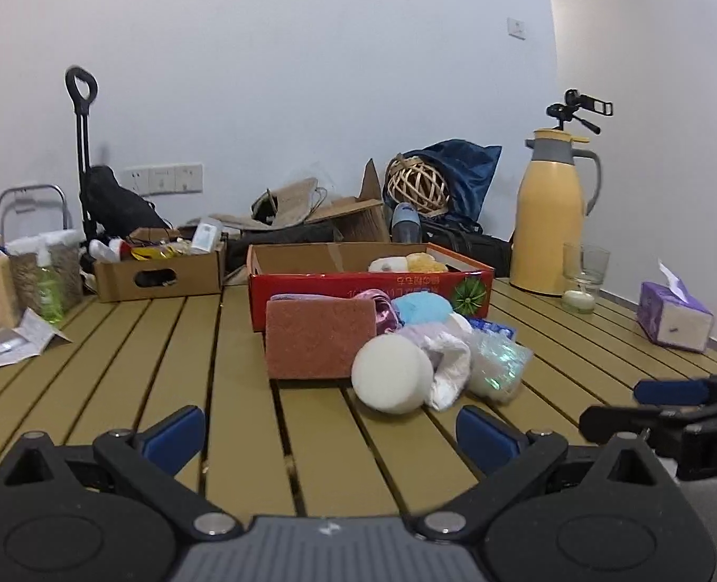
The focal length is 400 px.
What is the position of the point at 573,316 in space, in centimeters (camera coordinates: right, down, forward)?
(34.9, 3.6, 57.1)

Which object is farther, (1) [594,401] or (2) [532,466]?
(1) [594,401]

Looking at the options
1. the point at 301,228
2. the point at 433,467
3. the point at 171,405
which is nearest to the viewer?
the point at 433,467

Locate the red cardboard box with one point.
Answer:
[365,284]

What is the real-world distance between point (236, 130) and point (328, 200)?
1.203ft

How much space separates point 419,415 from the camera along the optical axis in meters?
0.308

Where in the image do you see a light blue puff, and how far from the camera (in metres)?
[422, 308], 0.458 metres

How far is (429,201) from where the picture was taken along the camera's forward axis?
1.152 metres

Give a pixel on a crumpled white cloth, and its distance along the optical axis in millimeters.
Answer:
(449,366), 328 millimeters

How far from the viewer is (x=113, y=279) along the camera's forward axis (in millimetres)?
554

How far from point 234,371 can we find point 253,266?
189 millimetres

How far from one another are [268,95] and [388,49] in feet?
1.448

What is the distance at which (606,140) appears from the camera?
1666mm

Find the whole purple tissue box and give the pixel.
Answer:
(672,321)

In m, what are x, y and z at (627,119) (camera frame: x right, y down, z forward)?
(1.380, -0.888, 1.523)

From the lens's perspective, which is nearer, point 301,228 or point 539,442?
point 539,442

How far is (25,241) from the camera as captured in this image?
458 mm

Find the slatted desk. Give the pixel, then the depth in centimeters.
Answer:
(132,360), 37.4 centimeters

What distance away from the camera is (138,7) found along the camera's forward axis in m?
0.880

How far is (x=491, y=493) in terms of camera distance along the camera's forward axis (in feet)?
0.224

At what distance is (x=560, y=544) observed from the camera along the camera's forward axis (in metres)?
0.048

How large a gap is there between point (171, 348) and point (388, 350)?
260mm
